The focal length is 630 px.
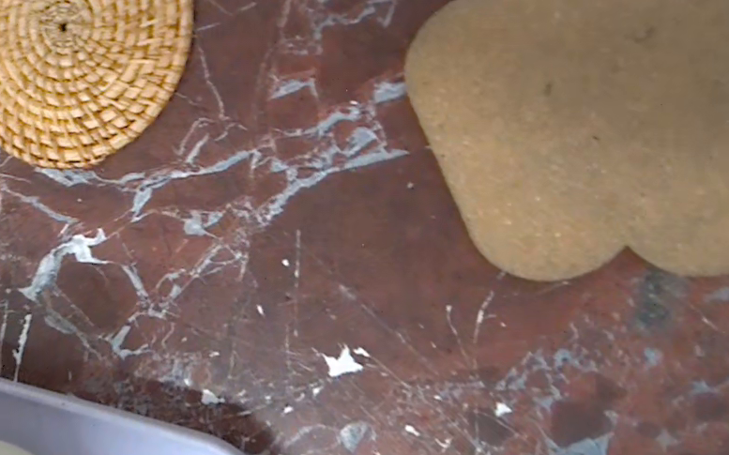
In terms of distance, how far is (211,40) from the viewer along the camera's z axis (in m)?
0.23

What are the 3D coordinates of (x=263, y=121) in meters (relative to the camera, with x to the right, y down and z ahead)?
(-0.037, -0.036, 0.230)

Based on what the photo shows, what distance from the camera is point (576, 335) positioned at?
23.6 cm

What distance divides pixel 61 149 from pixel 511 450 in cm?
18.6

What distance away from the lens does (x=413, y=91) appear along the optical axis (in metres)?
0.22

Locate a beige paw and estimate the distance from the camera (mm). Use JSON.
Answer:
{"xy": [650, 77], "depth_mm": 224}

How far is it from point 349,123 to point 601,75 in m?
0.08

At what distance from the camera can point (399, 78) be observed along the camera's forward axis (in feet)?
0.75

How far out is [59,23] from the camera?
8.78 inches

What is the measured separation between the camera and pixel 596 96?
22.5 cm

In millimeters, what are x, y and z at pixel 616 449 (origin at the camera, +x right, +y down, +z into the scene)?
(74, 63, 238)

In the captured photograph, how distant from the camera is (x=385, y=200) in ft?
0.76

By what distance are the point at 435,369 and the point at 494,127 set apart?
0.257 ft

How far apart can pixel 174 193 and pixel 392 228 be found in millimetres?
79

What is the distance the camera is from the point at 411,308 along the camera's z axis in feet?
0.77
